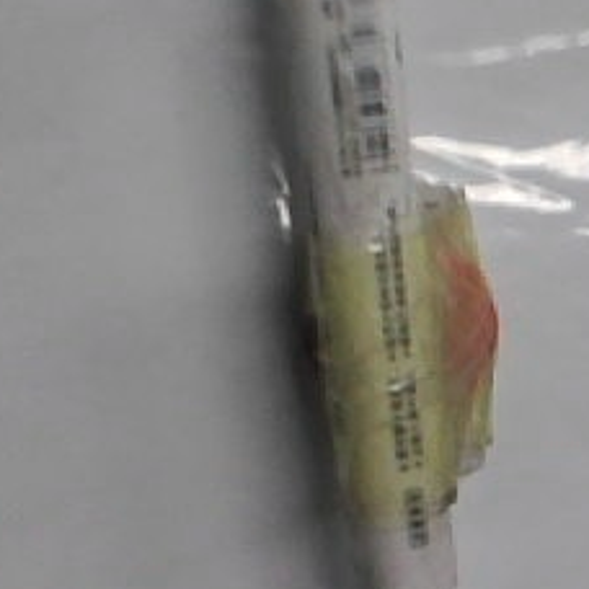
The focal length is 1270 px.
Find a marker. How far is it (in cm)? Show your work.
Position in the image: (375, 285)
Edges: (318, 315), (441, 300)
Size in pixels = sqrt((441 - 318)^2 + (315 - 300)^2) = 124 px
Actual size ≈ 1.8 cm
Depth = focal length * actual size / size in pixels = 1270 * 1.8 / 124 = 18.4 cm
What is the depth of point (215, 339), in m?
0.205
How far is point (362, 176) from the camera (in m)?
0.177
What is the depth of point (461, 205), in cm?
19.7
